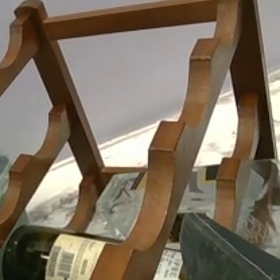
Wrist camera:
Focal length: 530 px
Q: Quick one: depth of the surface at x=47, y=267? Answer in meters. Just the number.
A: 0.50
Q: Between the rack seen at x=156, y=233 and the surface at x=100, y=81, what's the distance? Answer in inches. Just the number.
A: 19
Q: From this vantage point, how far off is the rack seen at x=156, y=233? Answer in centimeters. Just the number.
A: 27
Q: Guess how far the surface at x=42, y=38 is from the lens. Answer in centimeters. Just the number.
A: 53
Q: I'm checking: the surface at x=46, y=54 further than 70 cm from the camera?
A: Nope
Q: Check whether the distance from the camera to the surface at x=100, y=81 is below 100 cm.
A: Yep
